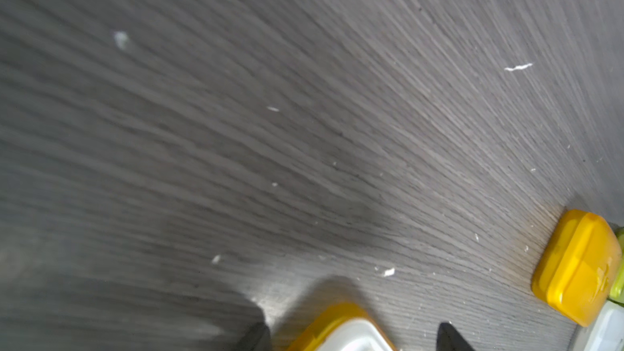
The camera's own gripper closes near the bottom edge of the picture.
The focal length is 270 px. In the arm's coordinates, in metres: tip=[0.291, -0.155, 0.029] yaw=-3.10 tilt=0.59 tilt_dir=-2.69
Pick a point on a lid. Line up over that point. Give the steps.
Lid: at (599, 342)
Spot straight below the gripper: (342, 335)
Gap right in the picture ≈ 0.287 m
Gap up in the picture ≈ -0.130 m
Picture right, in the arm's axes = (cos(yaw), sin(yaw)) = (cos(-3.10), sin(-3.10)) = (-0.999, -0.042)
Picture up, in the arm's axes = (-sin(yaw), cos(yaw)) = (0.042, -0.999)
Move = gap right * picture right + gap up * picture up = 0.287 * (-0.999, -0.042) + (-0.130) * (0.042, -0.999) = (-0.292, 0.118) m
Target = tip + move = (0.291, -0.155) + (-0.292, 0.118) = (-0.001, -0.037) m
Length of the move = sqrt((-0.292)^2 + 0.118^2) = 0.315 m
Lined up to begin with (within 0.02 m)? 0.315 >= 0.02, so no
